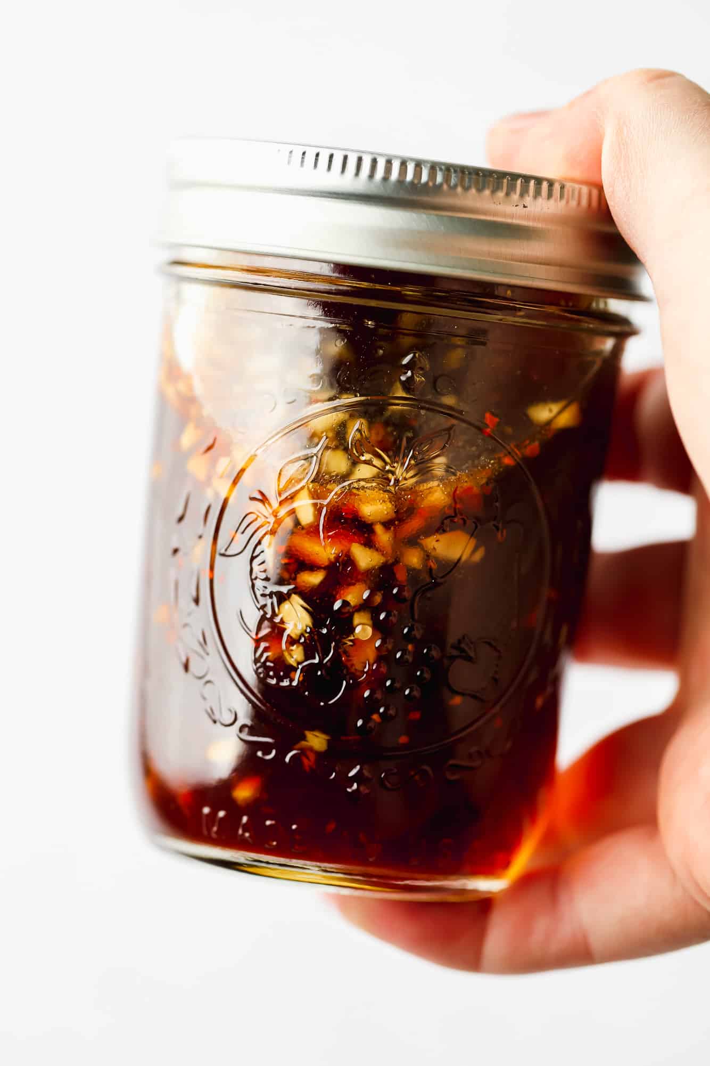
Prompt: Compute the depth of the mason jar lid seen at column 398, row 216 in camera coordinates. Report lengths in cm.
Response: 20.8 cm.

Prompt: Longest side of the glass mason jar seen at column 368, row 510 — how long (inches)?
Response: close to 4.1 in

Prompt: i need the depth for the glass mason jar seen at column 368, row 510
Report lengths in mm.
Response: Roughly 214 mm from the viewpoint.

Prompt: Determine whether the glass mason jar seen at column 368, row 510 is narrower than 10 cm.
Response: yes

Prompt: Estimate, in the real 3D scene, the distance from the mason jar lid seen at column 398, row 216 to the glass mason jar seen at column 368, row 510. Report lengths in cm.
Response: Just about 4.1 cm.

